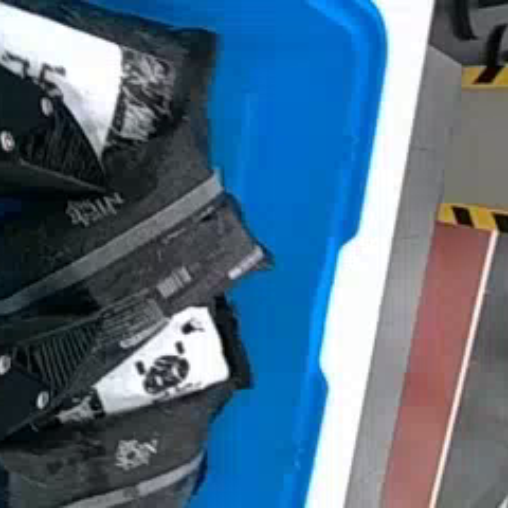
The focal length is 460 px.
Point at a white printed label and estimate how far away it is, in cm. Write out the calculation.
Pixel: (176, 365)
Endpoints: (95, 389), (219, 339)
Span in pixels = sqrt((219 - 95)^2 + (389 - 339)^2) = 134 px
Physical span: about 6.6 cm
Depth = focal length * physical span / span in pixels = 460 * 6.6 / 134 = 22.7 cm
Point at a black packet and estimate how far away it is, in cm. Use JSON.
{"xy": [166, 53], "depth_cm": 21.4}
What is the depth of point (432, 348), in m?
2.685
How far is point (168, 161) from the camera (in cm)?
19.6
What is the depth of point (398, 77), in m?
0.386
